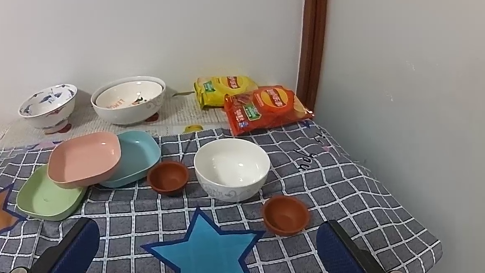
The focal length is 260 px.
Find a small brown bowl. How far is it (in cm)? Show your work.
Position in the image: (168, 177)
Edge pixels: (147, 177), (188, 177)
Size in pixels = 188 - 147 = 41 px
Actual size ≈ 7.2 cm
Depth = focal length * actual size / size in pixels = 260 * 7.2 / 41 = 45.7 cm
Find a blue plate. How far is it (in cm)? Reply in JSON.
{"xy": [137, 157], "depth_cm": 50.4}
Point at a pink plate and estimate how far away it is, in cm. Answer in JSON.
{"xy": [85, 158], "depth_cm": 45.5}
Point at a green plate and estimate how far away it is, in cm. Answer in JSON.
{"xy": [48, 197], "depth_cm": 41.3}
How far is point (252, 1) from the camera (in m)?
0.636
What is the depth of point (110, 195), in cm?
42.1
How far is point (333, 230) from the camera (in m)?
0.098
